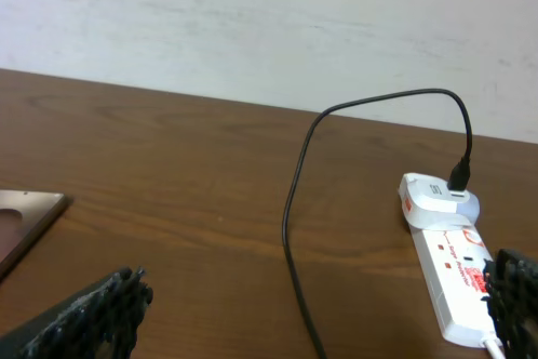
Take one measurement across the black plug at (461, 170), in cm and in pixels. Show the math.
Real span ≈ 3.6 cm
Endpoints: (454, 191), (466, 157)
Span in the image = √((466 - 454)² + (191 - 157)²) = 36 px
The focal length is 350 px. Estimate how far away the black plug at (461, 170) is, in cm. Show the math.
Distance = focal length × real span / span in the image = 350 × 3.6 / 36 = 35.0 cm
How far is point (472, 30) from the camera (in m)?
0.539
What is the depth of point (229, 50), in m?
0.575
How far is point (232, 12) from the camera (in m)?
0.545
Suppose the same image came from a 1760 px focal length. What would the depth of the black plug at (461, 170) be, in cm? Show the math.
Distance = focal length × real span / span in the image = 1760 × 3.6 / 36 = 176.0 cm
